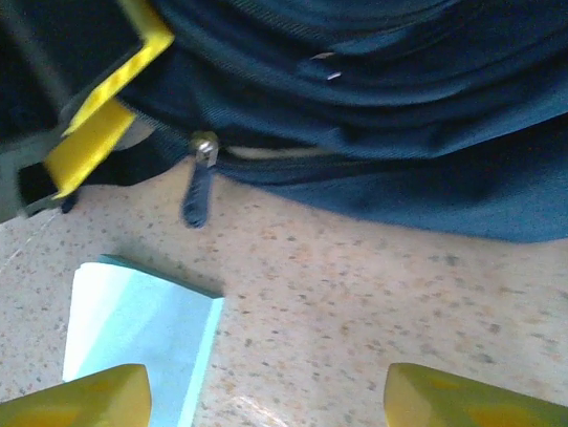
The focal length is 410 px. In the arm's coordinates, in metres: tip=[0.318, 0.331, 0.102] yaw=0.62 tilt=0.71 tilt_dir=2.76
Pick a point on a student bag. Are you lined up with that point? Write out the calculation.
Student bag: at (374, 103)
Spot straight below the gripper: (355, 336)
Error right in the image: about 0.020 m
Error up in the image: about 0.081 m
Image right, in the arm's axes = (cos(yaw), sin(yaw)) = (cos(0.62), sin(0.62)) = (0.814, 0.581)
Image up, in the arm's axes = (-sin(yaw), cos(yaw)) = (-0.581, 0.814)
Move = error right * image right + error up * image up = 0.020 * (0.814, 0.581) + 0.081 * (-0.581, 0.814) = (-0.031, 0.078) m
Goal = tip + move = (0.318, 0.331) + (-0.031, 0.078) = (0.287, 0.409) m
Length of the move = sqrt((-0.031)^2 + 0.078^2) = 0.084 m
Lined up (within 0.02 m)? 0.084 >= 0.02, so no
